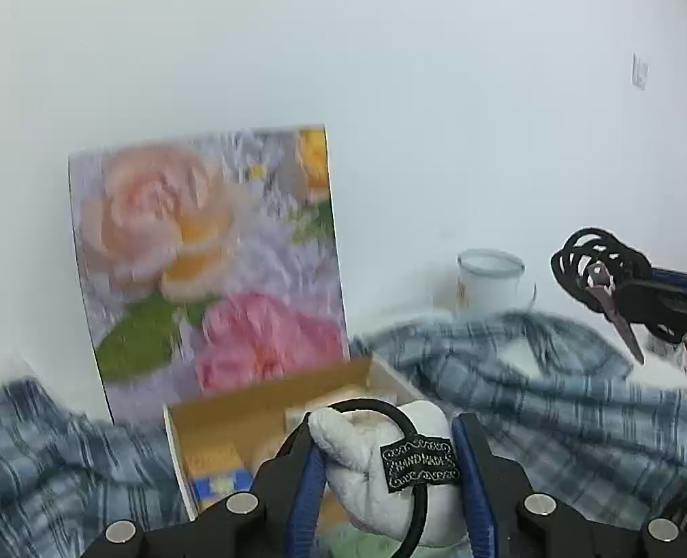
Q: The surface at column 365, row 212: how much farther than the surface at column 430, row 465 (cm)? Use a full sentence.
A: How much farther the surface at column 365, row 212 is than the surface at column 430, row 465 from the camera: 50.9 centimeters.
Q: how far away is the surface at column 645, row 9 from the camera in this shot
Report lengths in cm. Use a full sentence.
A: The z-distance from the camera to the surface at column 645, row 9 is 78.0 centimeters.
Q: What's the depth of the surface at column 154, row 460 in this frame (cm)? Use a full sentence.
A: From where the picture was taken, the surface at column 154, row 460 is about 34.1 centimeters away.
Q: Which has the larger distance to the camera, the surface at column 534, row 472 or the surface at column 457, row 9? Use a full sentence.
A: Between the surface at column 457, row 9 and the surface at column 534, row 472, the one that lies farther from the camera is the surface at column 457, row 9.
